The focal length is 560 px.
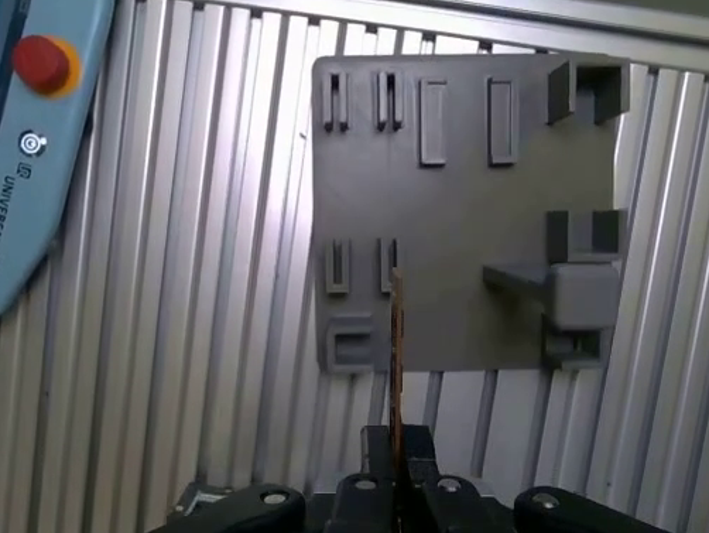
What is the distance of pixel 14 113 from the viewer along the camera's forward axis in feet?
1.146

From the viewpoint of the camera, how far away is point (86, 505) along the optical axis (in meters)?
0.402

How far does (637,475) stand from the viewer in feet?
1.332

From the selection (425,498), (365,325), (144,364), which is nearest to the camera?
(425,498)

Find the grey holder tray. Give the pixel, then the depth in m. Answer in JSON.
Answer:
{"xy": [459, 197], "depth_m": 0.383}

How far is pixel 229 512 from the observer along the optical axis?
10.1 centimetres

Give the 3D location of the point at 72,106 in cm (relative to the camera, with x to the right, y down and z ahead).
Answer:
(-17.9, -10.1, 35.1)

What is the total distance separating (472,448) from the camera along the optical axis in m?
0.403

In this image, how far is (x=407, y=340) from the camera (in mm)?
391

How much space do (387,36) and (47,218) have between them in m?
0.256

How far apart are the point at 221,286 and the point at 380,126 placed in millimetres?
156

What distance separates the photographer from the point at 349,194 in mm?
382

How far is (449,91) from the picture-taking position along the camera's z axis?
1.237 feet

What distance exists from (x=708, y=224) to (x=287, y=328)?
1.008 feet

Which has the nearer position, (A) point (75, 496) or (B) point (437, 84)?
(B) point (437, 84)

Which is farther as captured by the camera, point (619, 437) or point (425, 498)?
point (619, 437)

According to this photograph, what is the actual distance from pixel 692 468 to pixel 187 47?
18.51 inches

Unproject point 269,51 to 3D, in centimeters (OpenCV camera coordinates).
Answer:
(-5.9, -14.7, 38.3)
